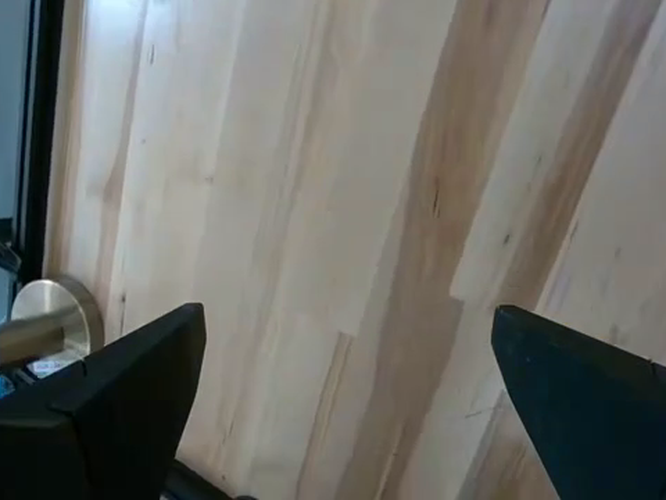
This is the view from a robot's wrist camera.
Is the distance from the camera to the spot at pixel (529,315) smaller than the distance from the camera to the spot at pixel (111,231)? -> yes
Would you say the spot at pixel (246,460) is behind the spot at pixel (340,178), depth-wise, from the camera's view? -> yes
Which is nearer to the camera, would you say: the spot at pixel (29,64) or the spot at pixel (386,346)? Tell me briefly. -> the spot at pixel (386,346)
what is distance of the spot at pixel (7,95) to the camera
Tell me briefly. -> I'd estimate 182.0 centimeters.
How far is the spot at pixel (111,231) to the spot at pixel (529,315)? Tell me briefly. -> It comes to 35.8 centimeters.
